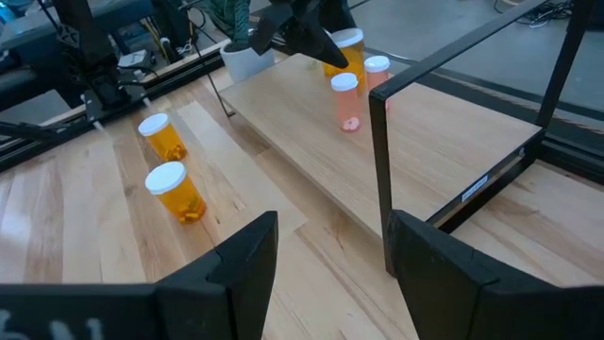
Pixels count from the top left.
Can you tell how far the small orange medicine bottle at <168, 183> is from the camera (centimetres)?
About 32.8 centimeters
How far must the arm move sideways so the gripper is aligned with the small orange medicine bottle at <168, 183> (centimetres)?
Left 15.9 centimeters
